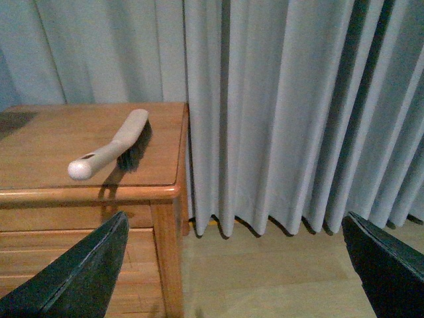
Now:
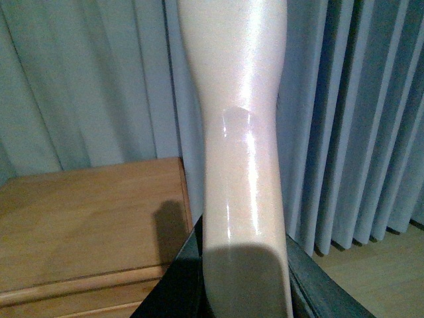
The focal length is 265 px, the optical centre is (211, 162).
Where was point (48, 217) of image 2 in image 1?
[38, 137]
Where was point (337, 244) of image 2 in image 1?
hidden
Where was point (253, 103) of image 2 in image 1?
out of view
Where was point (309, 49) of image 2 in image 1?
out of view
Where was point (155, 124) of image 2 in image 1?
[162, 60]
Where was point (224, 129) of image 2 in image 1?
out of view
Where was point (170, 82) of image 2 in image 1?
[182, 12]
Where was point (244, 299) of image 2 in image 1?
out of view
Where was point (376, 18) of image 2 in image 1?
out of view
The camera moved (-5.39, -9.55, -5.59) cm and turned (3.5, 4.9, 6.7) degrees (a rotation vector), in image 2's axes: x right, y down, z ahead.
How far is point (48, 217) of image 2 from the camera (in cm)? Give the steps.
In image 1: (38, 137)
Lens distortion: small
With the camera's turn undone = (38, 137) rotated by (-3.5, -4.9, -6.7) degrees = (3, 175)
Parallax in x = 3 - 48 = -45 px
Pixels from centre = 3 - 211 = -208 px
Depth = (focal length * move right - pixels from centre * move ahead) / parallax = (265 * (-5.39) - (-208) * (-5.59)) / (-45) = (-1428.35 - 1162.72) / (-45) = -2591.07 / (-45) = 57.6 cm
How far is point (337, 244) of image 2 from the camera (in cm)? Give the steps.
In image 1: hidden, so can't triangulate
Depth by eye ~ 113.0 cm
